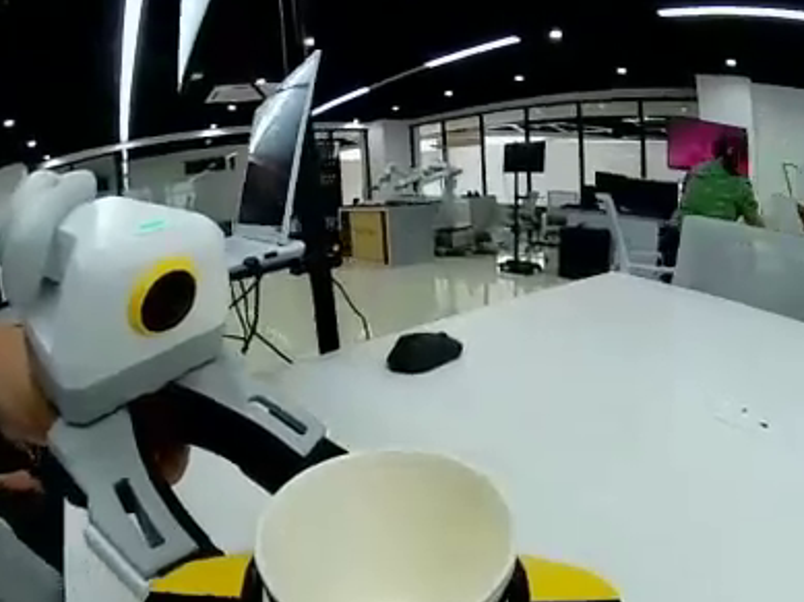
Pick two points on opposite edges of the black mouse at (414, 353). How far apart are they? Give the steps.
True span ≈ 8.8 cm
Edges: (391, 353), (459, 353)
Span in the image = 459 - 391 = 68 px
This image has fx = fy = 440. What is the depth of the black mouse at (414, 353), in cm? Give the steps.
Depth = focal length · true span / span in the image = 440 · 8.8 / 68 = 56.9 cm
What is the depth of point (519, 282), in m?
4.129
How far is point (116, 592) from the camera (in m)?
0.221
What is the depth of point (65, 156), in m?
4.510
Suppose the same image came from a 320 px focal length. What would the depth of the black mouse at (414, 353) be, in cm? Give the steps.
Depth = focal length · true span / span in the image = 320 · 8.8 / 68 = 41.4 cm
